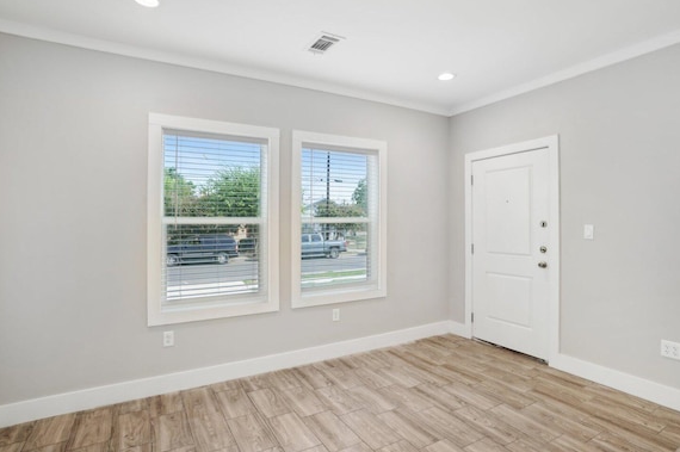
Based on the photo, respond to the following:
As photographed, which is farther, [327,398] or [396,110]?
[396,110]

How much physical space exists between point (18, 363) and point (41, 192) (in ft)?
3.78

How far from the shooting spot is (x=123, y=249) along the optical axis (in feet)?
9.44

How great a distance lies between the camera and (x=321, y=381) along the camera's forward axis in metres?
3.19

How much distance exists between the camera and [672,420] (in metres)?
2.45

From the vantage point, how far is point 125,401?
2849 mm

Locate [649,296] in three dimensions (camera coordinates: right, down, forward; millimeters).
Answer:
(2321, 528, 2756)

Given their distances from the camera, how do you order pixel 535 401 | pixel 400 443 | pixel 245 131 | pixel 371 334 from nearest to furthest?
pixel 400 443, pixel 535 401, pixel 245 131, pixel 371 334

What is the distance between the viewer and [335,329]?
3766 millimetres

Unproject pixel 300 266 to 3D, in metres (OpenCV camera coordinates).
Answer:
(-0.37, 0.38, 3.57)

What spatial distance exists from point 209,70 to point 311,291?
2169 mm

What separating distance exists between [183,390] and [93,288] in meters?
1.04

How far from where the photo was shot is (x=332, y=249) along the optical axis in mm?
3856

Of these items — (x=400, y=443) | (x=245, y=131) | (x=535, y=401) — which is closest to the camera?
(x=400, y=443)

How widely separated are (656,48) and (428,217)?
243 centimetres

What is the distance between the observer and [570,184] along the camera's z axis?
3.27 metres

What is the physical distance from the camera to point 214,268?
326 cm

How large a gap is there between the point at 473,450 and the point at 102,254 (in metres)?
2.82

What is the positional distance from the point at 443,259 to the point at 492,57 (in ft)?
7.45

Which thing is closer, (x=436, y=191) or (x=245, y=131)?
(x=245, y=131)

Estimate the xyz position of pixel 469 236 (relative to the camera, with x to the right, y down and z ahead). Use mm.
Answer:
(1473, 123, 4251)

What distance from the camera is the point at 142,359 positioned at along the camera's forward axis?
2934mm

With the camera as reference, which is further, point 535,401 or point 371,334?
point 371,334
